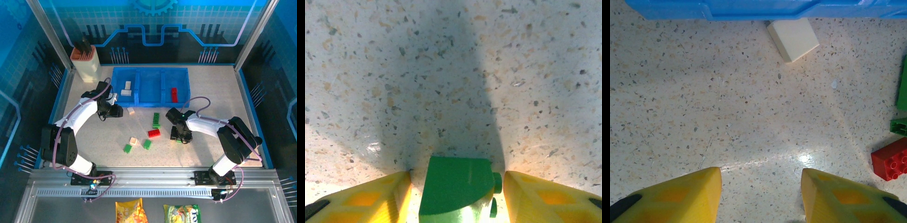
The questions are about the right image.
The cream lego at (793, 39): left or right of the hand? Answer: right
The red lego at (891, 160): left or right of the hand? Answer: right
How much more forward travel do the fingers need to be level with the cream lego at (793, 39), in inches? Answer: 4.0 in
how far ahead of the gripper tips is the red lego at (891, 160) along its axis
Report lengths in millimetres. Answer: 97 mm
